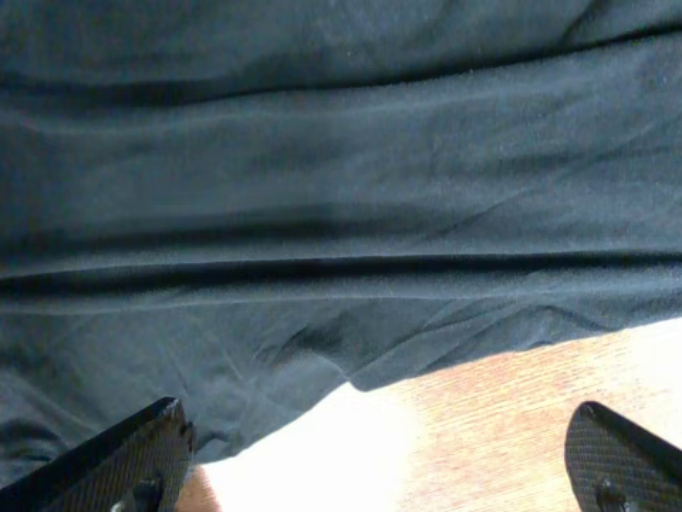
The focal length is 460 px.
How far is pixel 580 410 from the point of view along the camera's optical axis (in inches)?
3.48

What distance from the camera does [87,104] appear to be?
0.271 metres

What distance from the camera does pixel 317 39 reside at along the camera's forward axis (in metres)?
0.213

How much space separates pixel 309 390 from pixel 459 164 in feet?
0.528

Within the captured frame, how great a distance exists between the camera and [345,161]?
0.741 ft

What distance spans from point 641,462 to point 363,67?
0.618 feet

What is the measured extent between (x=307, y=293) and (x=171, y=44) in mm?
146

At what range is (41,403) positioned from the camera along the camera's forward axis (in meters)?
0.381

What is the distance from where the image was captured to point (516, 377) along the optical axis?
9.13 inches

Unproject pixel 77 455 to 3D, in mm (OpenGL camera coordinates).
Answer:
(-38, -29, -70)

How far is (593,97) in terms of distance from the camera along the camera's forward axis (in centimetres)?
17.8

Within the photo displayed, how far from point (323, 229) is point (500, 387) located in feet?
0.410

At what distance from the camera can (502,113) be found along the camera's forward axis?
0.193 meters

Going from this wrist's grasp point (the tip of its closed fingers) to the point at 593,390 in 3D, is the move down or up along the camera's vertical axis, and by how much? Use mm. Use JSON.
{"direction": "down", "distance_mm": 32}

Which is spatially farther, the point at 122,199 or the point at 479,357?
the point at 122,199

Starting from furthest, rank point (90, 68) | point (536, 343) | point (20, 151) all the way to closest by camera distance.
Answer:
point (20, 151), point (90, 68), point (536, 343)

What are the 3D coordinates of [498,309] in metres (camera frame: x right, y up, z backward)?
(0.077, -0.026, -0.221)

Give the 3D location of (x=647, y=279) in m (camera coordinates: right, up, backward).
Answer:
(0.134, -0.010, -0.190)

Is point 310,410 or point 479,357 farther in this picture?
point 310,410

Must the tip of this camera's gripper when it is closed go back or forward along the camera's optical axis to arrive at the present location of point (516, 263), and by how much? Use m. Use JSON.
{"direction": "forward", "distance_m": 0.115}

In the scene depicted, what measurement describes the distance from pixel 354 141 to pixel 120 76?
0.138 meters

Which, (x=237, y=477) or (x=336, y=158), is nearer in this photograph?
(x=336, y=158)

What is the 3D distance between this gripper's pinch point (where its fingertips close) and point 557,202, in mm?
146

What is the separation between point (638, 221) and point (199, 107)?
21.7 centimetres

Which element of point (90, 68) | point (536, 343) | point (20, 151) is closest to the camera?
point (536, 343)

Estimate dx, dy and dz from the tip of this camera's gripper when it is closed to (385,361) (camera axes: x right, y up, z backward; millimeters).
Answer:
(17, -23, -155)

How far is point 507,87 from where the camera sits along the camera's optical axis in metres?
0.188
